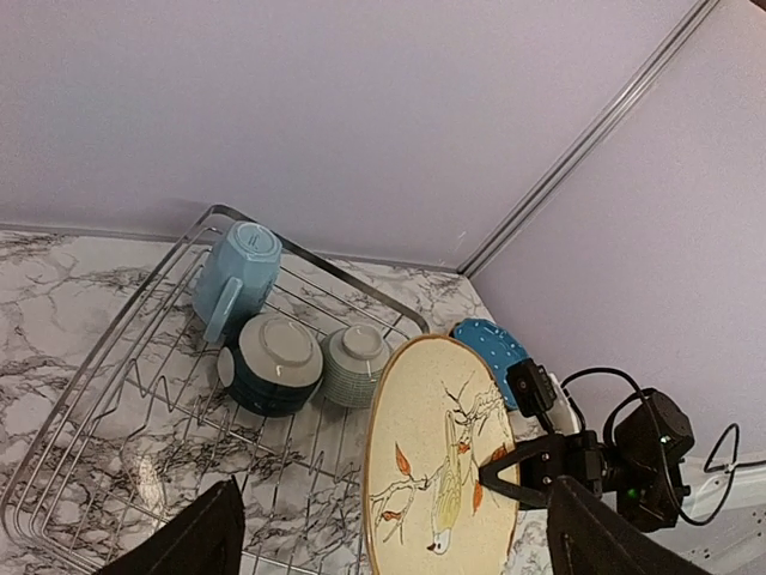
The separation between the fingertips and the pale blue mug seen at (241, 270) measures 13 in.
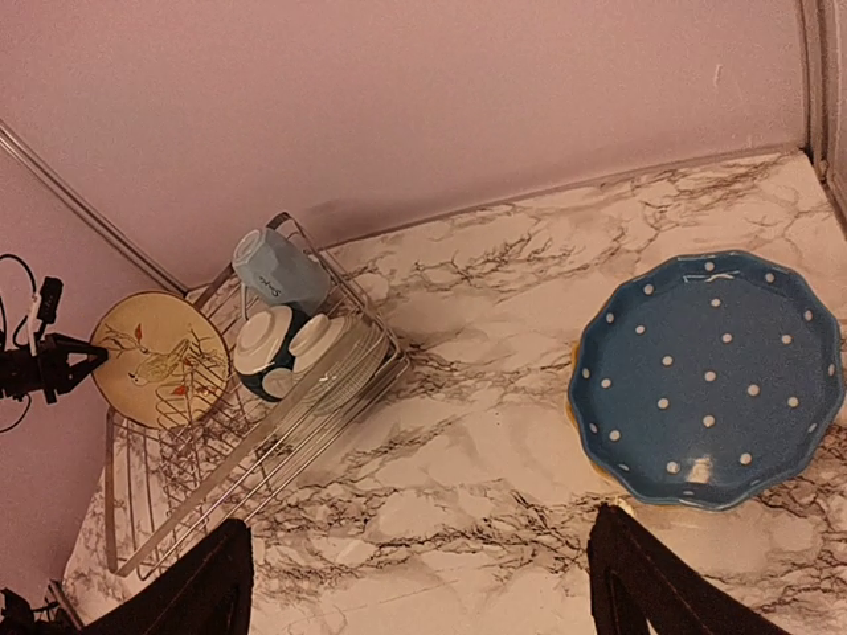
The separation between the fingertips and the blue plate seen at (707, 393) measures 10 in.
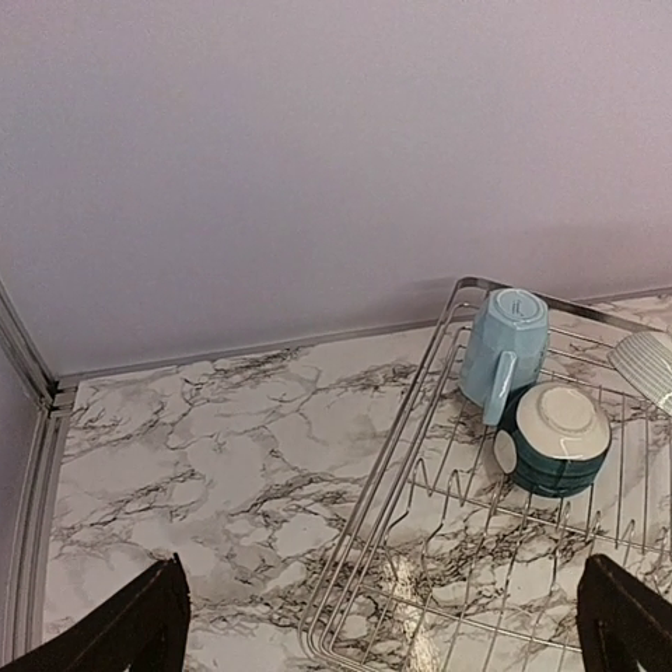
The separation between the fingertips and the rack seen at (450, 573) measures 13 in.
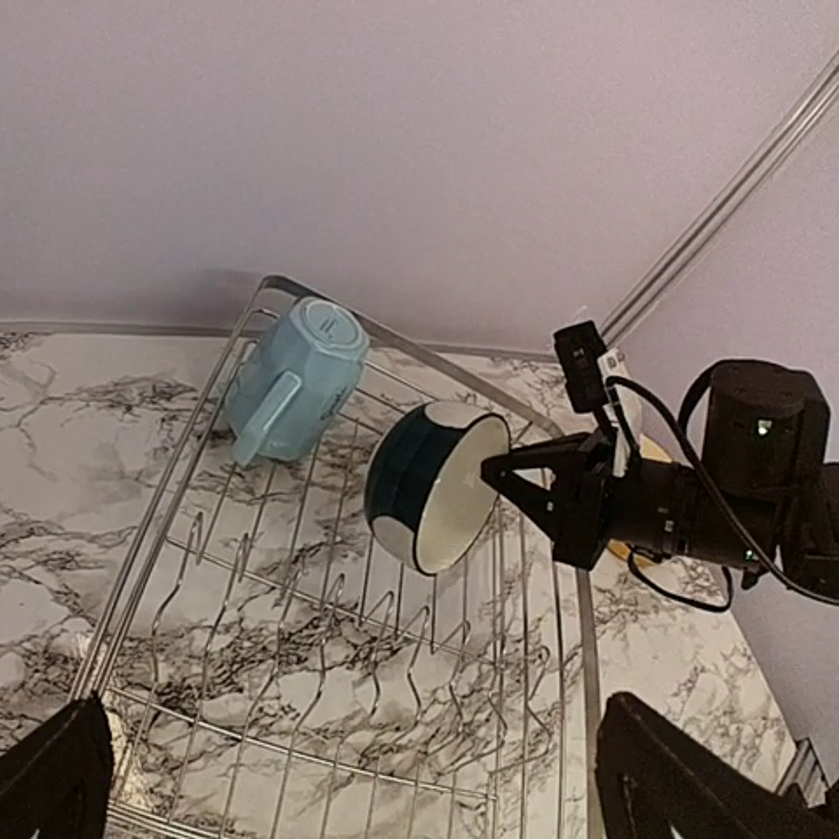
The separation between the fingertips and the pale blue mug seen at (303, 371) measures 13 in.
